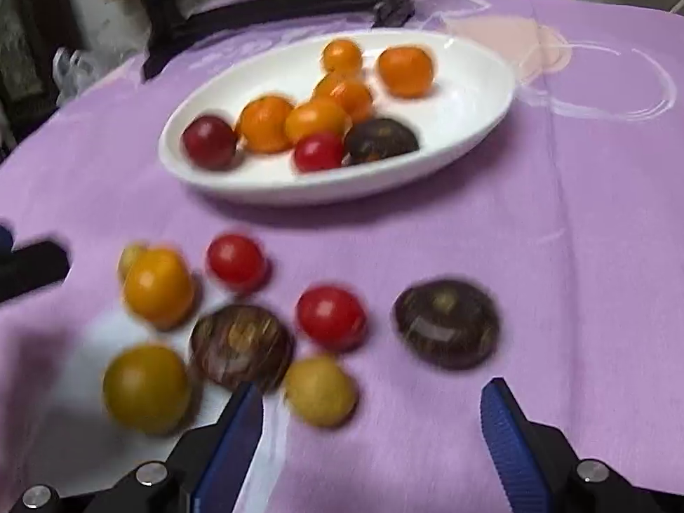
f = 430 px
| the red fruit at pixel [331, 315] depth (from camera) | 7 inches |
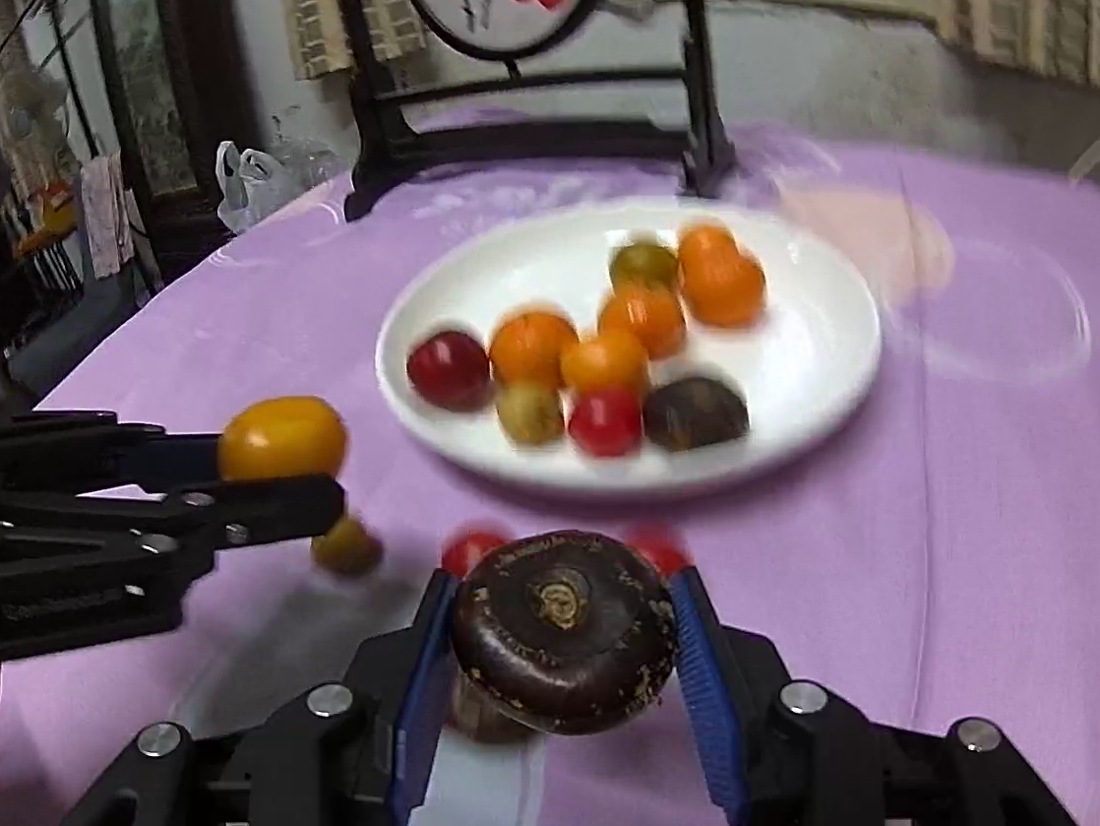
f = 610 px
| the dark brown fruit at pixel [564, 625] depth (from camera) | 4 inches |
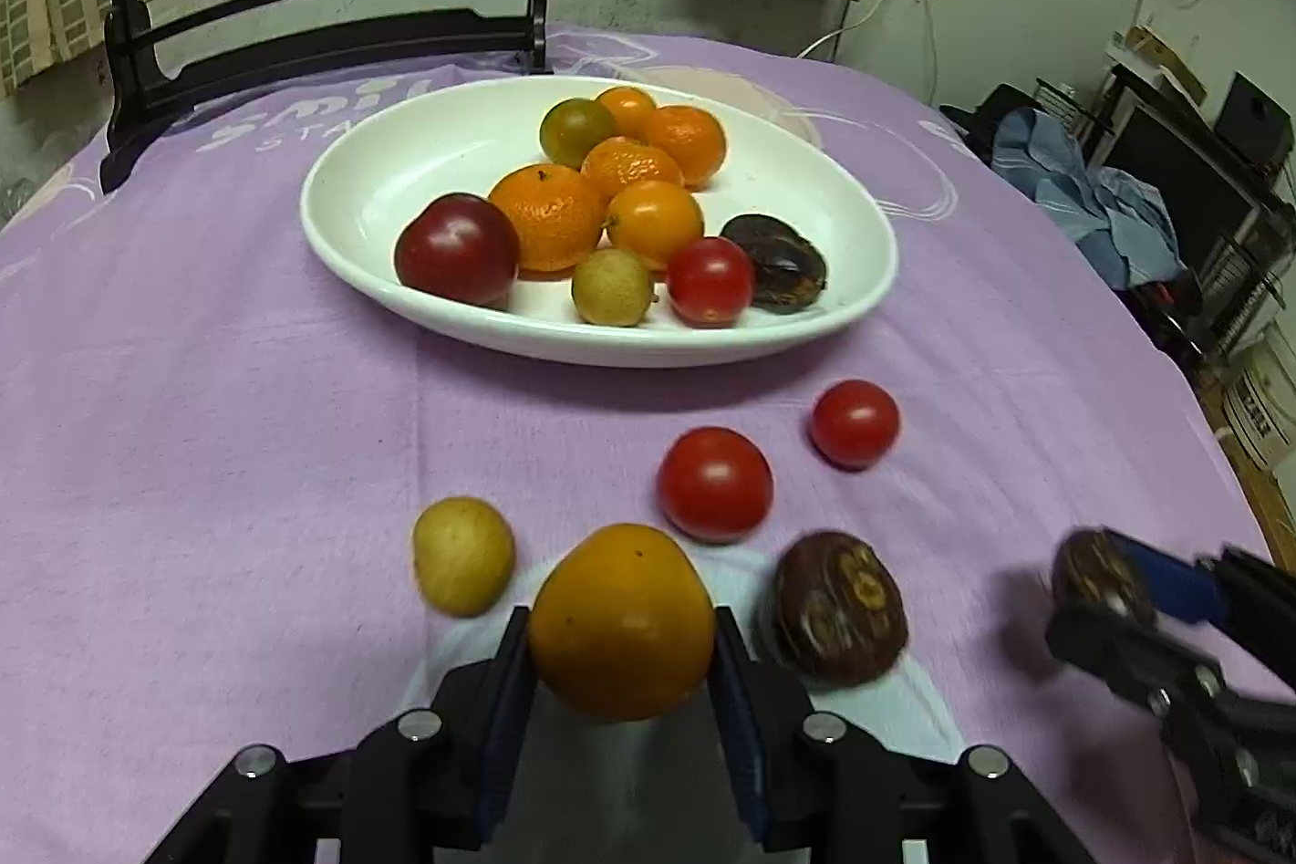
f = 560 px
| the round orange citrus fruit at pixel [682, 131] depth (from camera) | 9 inches |
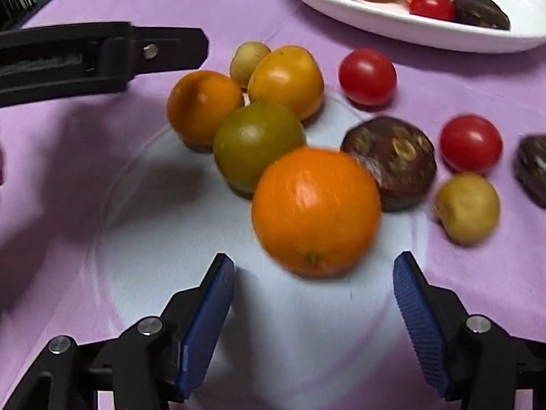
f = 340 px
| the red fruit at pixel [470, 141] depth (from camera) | 5 inches |
